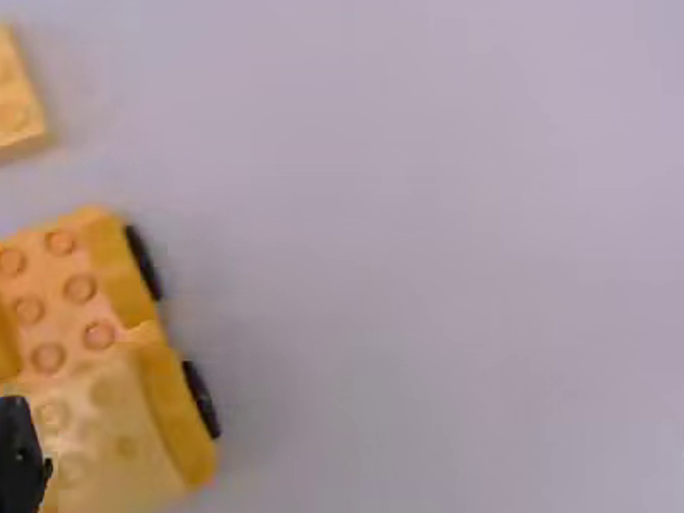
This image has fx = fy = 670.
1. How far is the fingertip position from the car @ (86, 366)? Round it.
5 inches
